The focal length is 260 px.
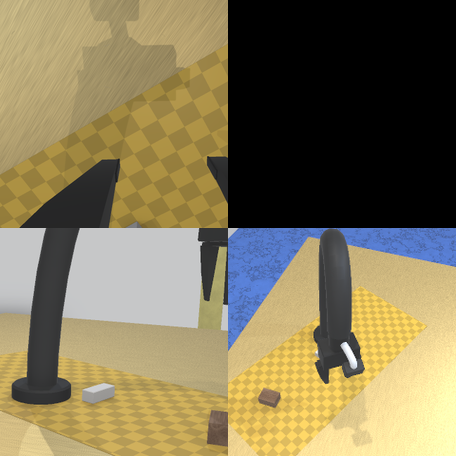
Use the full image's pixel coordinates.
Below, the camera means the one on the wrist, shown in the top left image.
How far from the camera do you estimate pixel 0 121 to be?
30.2cm

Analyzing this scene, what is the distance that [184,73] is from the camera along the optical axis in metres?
0.26

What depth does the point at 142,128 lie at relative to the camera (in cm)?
28.4

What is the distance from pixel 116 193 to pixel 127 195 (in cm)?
1.4

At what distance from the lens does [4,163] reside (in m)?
0.32

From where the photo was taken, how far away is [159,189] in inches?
11.92

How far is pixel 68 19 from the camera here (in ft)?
0.86

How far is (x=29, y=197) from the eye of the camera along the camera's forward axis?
0.33 m

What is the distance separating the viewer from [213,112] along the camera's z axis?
26.9 centimetres

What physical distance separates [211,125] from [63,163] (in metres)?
0.17

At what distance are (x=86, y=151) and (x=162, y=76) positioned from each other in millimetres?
121

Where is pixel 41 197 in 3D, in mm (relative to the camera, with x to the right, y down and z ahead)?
(-88, 101, 323)

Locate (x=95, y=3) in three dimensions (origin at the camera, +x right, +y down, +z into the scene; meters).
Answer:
(-0.018, -0.109, 0.254)

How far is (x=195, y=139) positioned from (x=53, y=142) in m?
0.16

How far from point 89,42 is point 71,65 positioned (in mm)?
31

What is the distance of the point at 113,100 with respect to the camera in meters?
0.28

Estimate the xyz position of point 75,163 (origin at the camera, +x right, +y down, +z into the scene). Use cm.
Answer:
(-4.4, 5.7, 30.5)
